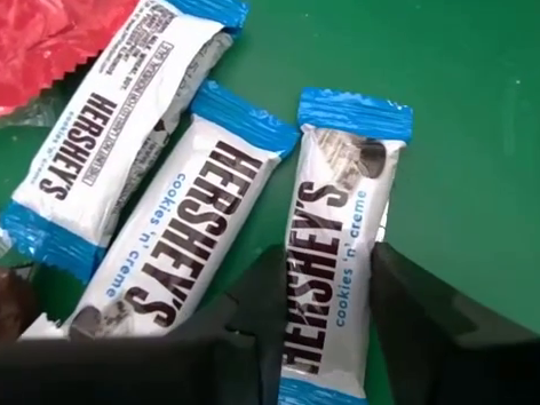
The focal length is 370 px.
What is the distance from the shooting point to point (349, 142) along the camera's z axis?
4.02 inches

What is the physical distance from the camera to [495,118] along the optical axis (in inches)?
4.36

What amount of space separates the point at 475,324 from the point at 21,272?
0.358 feet

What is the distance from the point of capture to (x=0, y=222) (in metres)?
0.108

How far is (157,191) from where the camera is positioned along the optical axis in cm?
10.3

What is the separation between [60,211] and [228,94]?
0.185 feet

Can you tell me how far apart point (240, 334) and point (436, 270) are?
0.239ft

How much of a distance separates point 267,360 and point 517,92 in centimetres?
11.2

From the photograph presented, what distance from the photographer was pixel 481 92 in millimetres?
112

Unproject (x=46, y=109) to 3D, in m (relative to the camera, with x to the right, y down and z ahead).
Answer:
(-0.064, -0.027, 0.111)

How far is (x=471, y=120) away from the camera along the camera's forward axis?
0.364 ft

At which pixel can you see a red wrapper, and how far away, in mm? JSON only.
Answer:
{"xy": [23, 41], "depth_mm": 107}

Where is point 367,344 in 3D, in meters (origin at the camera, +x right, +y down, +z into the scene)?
(0.027, 0.039, 0.099)

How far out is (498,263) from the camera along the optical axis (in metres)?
0.106

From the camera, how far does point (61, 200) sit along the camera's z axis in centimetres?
10.3
